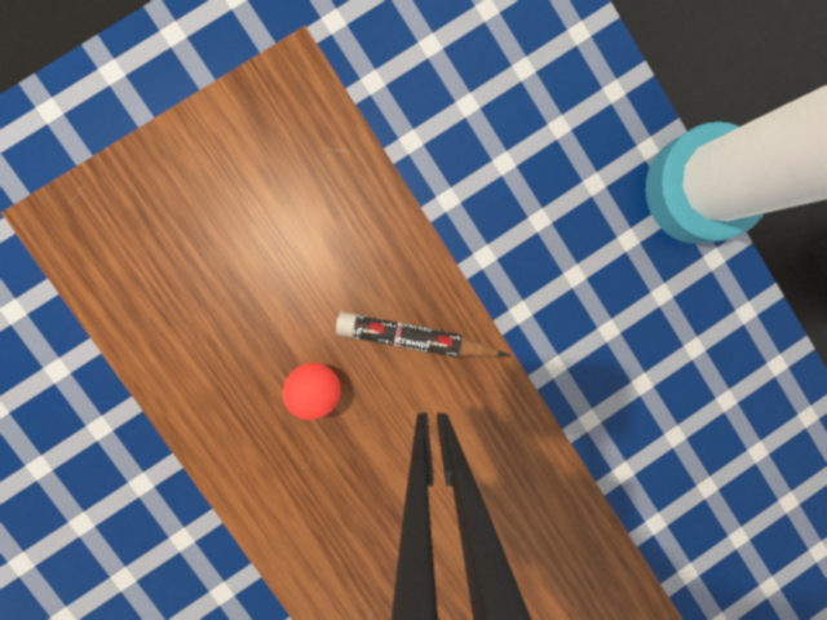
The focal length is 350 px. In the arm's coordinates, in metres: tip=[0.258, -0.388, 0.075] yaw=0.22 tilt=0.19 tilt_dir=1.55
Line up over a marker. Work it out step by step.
Marker: at (411, 336)
Going straight down, the gripper lands at: (416, 367)
Gap right in the picture ~ -0.004 m
Gap up in the picture ~ 0.027 m
Picture right, in the arm's axes = (cos(yaw), sin(yaw)) = (cos(0.22), sin(0.22)) = (0.976, 0.218)
Picture up, in the arm's axes = (-sin(yaw), cos(yaw)) = (-0.218, 0.976)
Move = gap right * picture right + gap up * picture up = -0.004 * (0.976, 0.218) + 0.027 * (-0.218, 0.976) = (-0.010, 0.025) m
Goal = tip + move = (0.258, -0.388) + (-0.010, 0.025) = (0.248, -0.363) m
Length of the move = sqrt((-0.010)**2 + 0.025**2) = 0.027 m
Lined up before the move (within 0.02 m)? 0.027 >= 0.02, so no
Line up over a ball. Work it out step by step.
Ball: at (312, 392)
Going straight down, the gripper lands at: (416, 367)
Gap right in the picture ~ -0.073 m
Gap up in the picture ~ -0.008 m
Picture right, in the arm's axes = (cos(yaw), sin(yaw)) = (cos(0.22), sin(0.22)) = (0.976, 0.218)
Picture up, in the arm's axes = (-sin(yaw), cos(yaw)) = (-0.218, 0.976)
Move = gap right * picture right + gap up * picture up = -0.073 * (0.976, 0.218) + (-0.008) * (-0.218, 0.976) = (-0.070, -0.024) m
Goal = tip + move = (0.258, -0.388) + (-0.070, -0.024) = (0.188, -0.412) m
Length of the move = sqrt((-0.070)**2 + (-0.024)**2) = 0.074 m
Lined up before the move (within 0.02 m)? 0.074 >= 0.02, so no
